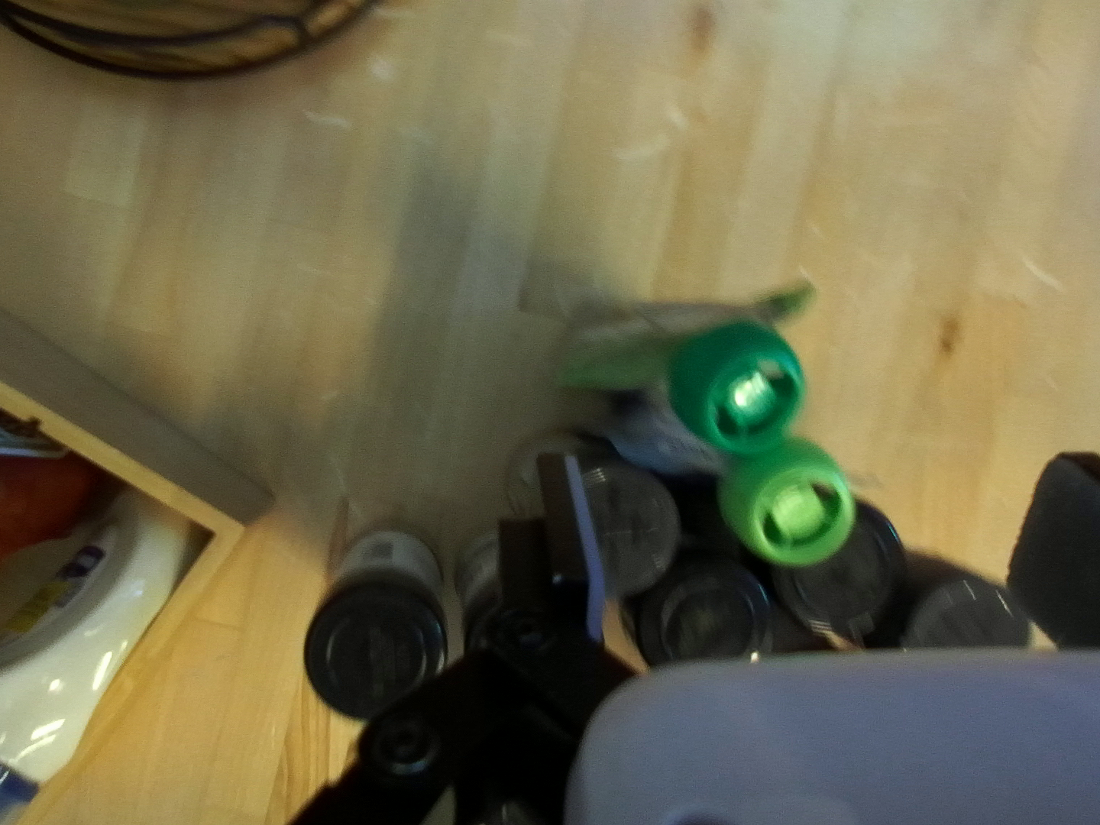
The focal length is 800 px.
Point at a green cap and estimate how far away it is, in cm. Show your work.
Location: (788, 508)
Opposite edges: (732, 529), (846, 483)
Apparent size = √((846 − 732)² + (529 − 483)²) = 123 px
Physical size ≈ 3.1 cm
Depth = focal length × physical size ÷ apparent size = 800 × 3.1 ÷ 123 = 20.2 cm
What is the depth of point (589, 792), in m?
0.073
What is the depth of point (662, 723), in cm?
7.6
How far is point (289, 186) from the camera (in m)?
0.339
